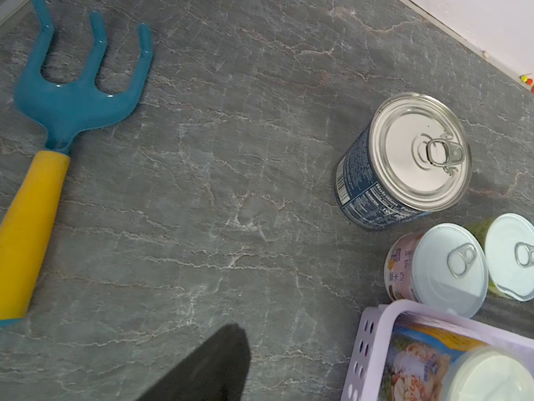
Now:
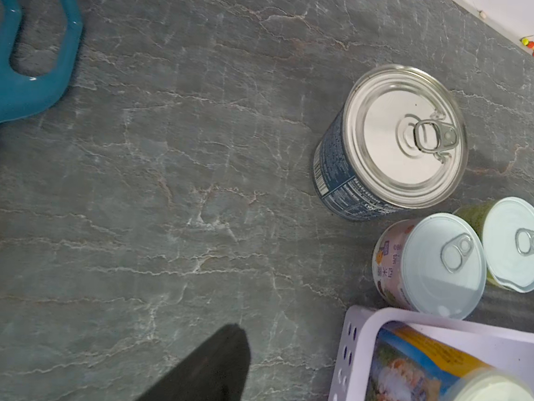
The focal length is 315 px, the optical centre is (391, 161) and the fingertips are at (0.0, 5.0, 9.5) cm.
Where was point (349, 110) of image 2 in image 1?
[374, 127]
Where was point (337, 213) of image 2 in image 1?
[354, 221]
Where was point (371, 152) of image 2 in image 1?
[391, 162]
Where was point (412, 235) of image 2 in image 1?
[422, 242]
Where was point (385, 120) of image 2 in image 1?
[403, 137]
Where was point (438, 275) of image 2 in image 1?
[445, 280]
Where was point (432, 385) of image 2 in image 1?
[443, 358]
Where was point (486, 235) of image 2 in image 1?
[488, 246]
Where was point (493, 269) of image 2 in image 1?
[495, 278]
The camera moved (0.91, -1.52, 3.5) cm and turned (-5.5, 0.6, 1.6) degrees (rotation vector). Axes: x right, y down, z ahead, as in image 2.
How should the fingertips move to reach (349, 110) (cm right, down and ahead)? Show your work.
Match in image 1: (374, 127)
Lens distortion: small
Without the rotation = (374, 127) rotated by (5.5, -0.6, -1.6) degrees = (369, 97)
Parallax in x = 369 - 349 = 20 px
Pixels from centre = 369 - 391 = -22 px
Depth = (focal length * move right - pixels from centre * move ahead) / parallax = (315 * 0.91 - (-22) * 3.5) / 20 = (286.65 - (-77)) / 20 = 363.65 / 20 = 18.2 cm
Right of the camera = (x - centre x) * depth / focal length = (349 - 391) * 18.2 / 315 = -2.4 cm
Down from the camera = (y - centre y) * depth / focal length = (110 - 161) * 18.2 / 315 = -2.9 cm
From the fingertips = (right, down, depth) - fingertips = (-2.4, -2.9, 18.2) - (0.0, 5.0, 9.5) = (-2.4, -7.9, 8.7) cm
Would closing now pinch that exact spot? no
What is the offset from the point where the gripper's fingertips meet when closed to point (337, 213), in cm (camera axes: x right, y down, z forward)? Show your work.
Match in image 1: (354, 221)
Lens distortion: small
Without the rotation = (354, 221) rotated by (5.5, -0.6, -1.6) degrees = (352, 191)
Parallax in y = 191 - 213 = -22 px
Pixels from centre = 191 - 161 = 30 px
Depth = (focal length * move down - pixels from centre * move ahead) / parallax = (315 * (-1.52) - 30 * 3.5) / (-22) = (-478.8 - 105) / (-22) = -583.8 / (-22) = 26.5 cm
Right of the camera ≈ -4.6 cm
Down from the camera ≈ 4.0 cm
From the fingertips = (right, down, depth) - fingertips = (-4.6, 4.0, 26.5) - (0.0, 5.0, 9.5) = (-4.6, -1.0, 17.0) cm
Would closing now pinch that exact spot? no
